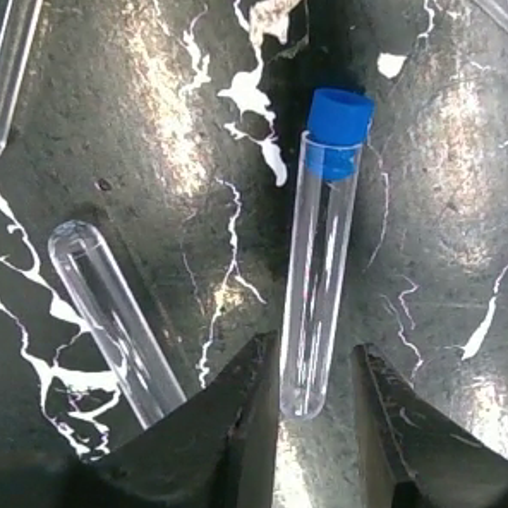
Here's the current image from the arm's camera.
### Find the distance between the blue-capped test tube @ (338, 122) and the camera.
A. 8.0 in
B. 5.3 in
B

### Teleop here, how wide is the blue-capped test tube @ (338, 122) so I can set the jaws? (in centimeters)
1.3 cm

